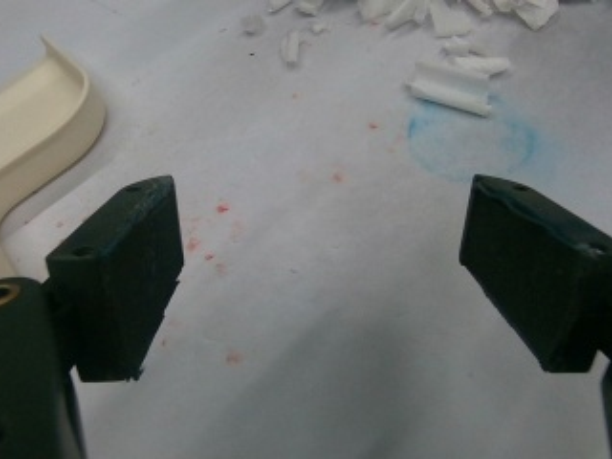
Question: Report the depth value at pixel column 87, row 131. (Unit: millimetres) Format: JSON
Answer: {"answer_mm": 187}

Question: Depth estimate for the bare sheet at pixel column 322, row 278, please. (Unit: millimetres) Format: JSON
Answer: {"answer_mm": 137}

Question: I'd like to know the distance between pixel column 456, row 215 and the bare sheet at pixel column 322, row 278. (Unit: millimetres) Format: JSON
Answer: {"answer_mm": 50}

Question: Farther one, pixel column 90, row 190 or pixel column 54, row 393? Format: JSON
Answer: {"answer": "pixel column 90, row 190"}

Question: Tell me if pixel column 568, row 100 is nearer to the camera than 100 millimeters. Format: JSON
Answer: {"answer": false}

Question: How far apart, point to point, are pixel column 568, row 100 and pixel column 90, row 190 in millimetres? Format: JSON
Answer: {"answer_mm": 198}

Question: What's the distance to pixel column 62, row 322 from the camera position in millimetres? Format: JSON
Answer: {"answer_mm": 71}

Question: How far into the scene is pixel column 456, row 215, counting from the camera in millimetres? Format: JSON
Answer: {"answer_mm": 141}

